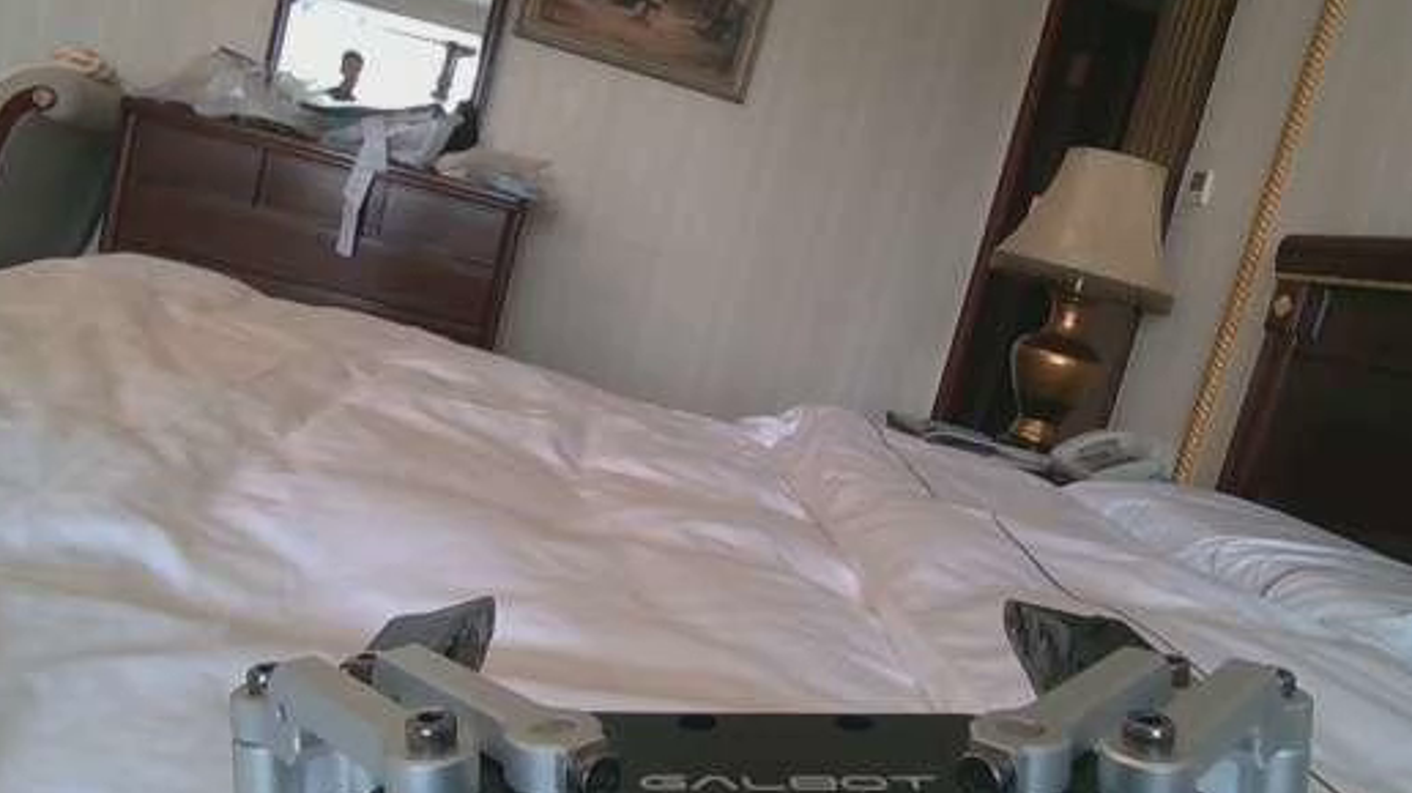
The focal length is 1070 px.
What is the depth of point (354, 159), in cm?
313.4
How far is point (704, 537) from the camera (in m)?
0.99
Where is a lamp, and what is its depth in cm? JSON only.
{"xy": [1084, 236], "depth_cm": 246.9}
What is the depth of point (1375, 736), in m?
0.70
